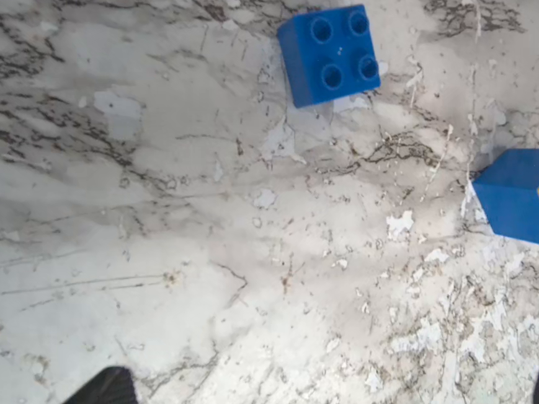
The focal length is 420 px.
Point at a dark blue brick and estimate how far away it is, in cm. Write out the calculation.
Location: (327, 47)
Opposite edges: (285, 65), (372, 43)
Apparent span = √((372 − 285)² + (65 − 43)²) = 90 px
Actual span ≈ 3.6 cm
Depth = focal length × actual span ÷ apparent span = 420 × 3.6 ÷ 90 = 16.8 cm
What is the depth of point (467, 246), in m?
0.218
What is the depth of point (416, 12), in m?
0.203
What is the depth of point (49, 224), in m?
0.137
